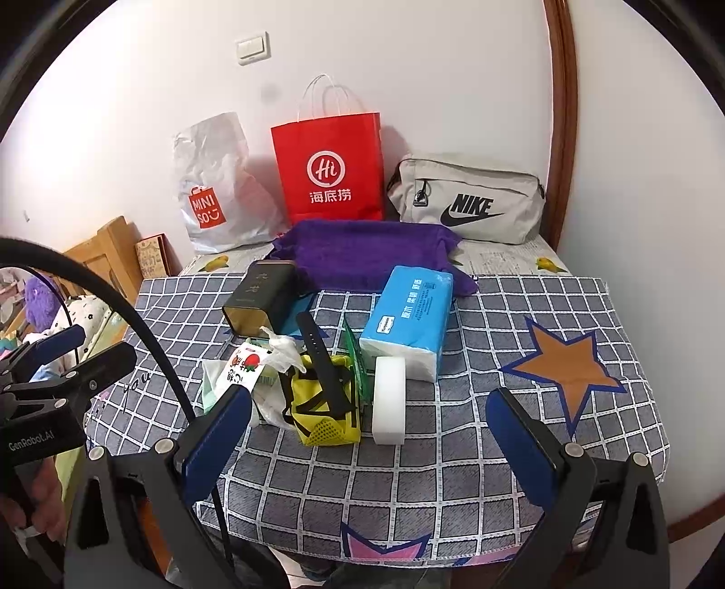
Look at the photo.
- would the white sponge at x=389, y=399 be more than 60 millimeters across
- no
